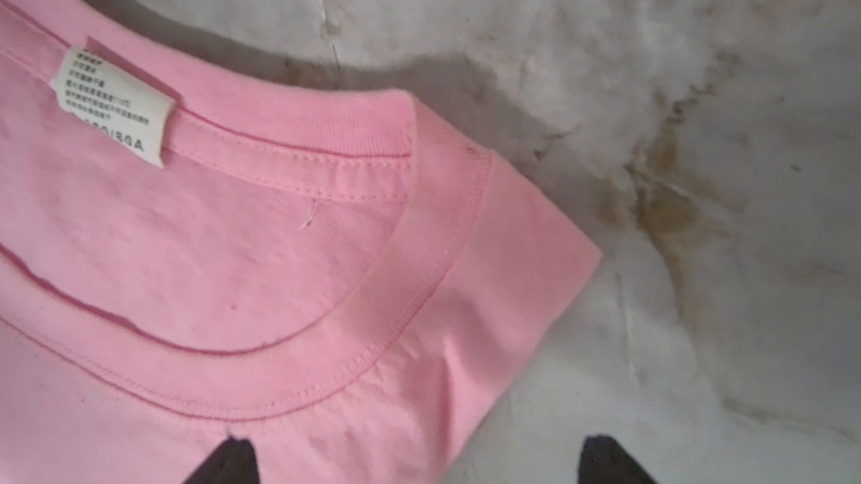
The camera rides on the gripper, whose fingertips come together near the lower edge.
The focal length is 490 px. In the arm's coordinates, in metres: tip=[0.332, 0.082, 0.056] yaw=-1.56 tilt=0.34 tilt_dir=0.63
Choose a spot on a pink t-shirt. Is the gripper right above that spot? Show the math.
Pink t-shirt: pixel (23, 310)
Spot straight below the gripper: (449, 368)
Gap right in the image ≈ -0.130 m
Gap up in the image ≈ 0.003 m
Image right, in the arm's axes = (cos(yaw), sin(yaw)) = (cos(-1.56), sin(-1.56)) = (0.011, -1.000)
Image up, in the arm's axes = (-sin(yaw), cos(yaw)) = (1.000, 0.011)
Move = gap right × image right + gap up × image up = -0.130 × (0.011, -1.000) + 0.003 × (1.000, 0.011) = (0.002, 0.130) m
Goal = tip + move = (0.332, 0.082) + (0.002, 0.130) = (0.334, 0.212) m
Length of the move = √(0.002² + 0.130²) = 0.130 m
Lined up (within 0.02 m)? 0.130 ≥ 0.02, so no
